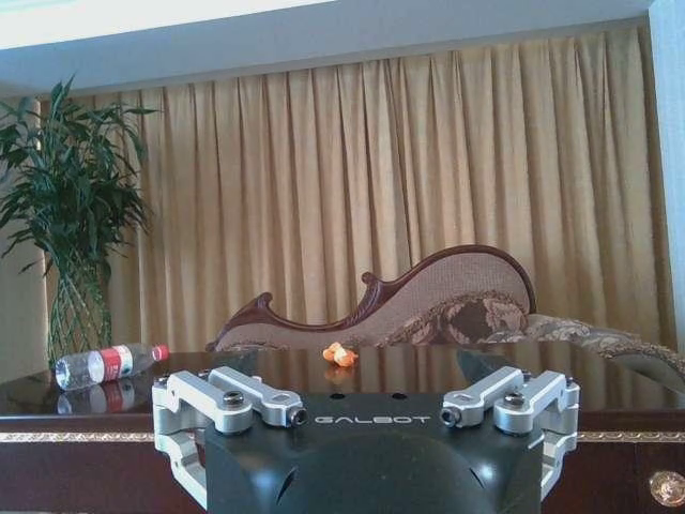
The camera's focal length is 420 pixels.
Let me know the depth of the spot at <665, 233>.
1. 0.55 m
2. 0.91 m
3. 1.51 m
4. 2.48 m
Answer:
4
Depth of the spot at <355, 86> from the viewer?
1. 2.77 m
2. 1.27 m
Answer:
1
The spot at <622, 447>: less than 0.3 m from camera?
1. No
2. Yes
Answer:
1
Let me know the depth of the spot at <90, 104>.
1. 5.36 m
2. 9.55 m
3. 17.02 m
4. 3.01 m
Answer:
4
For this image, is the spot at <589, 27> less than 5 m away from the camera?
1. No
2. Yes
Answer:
2
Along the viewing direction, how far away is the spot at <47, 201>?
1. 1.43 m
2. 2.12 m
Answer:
2
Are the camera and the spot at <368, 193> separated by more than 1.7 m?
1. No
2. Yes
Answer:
2
